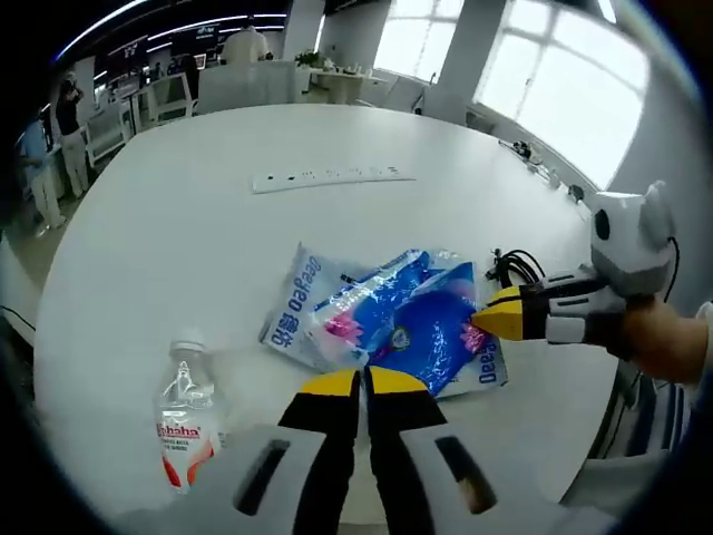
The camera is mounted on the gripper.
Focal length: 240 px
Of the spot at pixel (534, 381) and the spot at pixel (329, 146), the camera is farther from the spot at pixel (329, 146).
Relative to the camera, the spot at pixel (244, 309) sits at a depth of 7.5 inches.
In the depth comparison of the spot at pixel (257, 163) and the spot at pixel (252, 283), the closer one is the spot at pixel (252, 283).
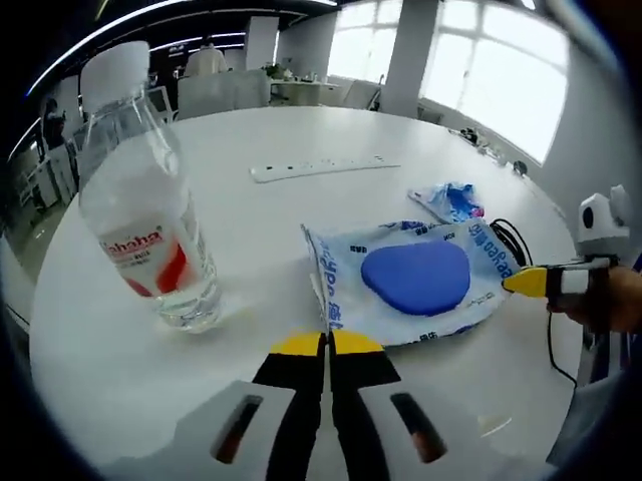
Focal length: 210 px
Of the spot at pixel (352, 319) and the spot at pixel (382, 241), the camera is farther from the spot at pixel (382, 241).
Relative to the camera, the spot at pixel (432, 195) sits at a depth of 11.2 inches.
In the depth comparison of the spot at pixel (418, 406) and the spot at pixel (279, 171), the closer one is the spot at pixel (418, 406).
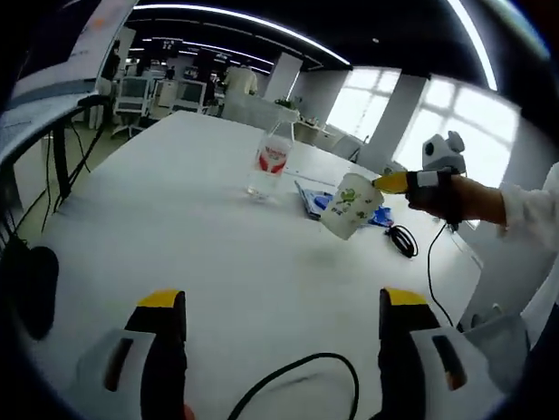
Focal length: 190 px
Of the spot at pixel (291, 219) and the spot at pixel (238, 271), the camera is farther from the spot at pixel (291, 219).
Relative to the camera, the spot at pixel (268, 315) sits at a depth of 7.0 inches.
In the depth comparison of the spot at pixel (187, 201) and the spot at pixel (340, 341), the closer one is the spot at pixel (340, 341).
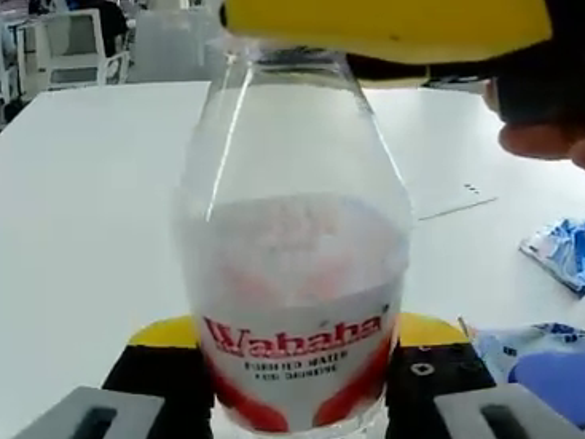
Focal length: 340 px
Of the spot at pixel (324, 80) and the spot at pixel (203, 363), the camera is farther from the spot at pixel (203, 363).
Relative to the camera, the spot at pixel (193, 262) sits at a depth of 2.7 inches.
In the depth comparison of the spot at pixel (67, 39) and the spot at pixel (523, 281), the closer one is the spot at pixel (523, 281).
